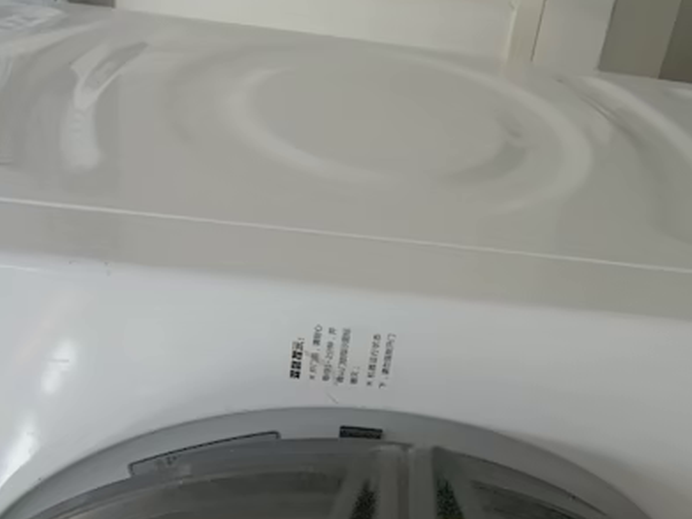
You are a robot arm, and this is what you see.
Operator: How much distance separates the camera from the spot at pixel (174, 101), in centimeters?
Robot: 57.8cm
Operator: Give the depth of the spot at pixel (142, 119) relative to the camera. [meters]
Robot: 0.544m
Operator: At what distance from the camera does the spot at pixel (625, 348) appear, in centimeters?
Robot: 40.4cm
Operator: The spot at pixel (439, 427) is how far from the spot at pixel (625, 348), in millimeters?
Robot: 97mm
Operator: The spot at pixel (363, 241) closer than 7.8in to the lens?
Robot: No
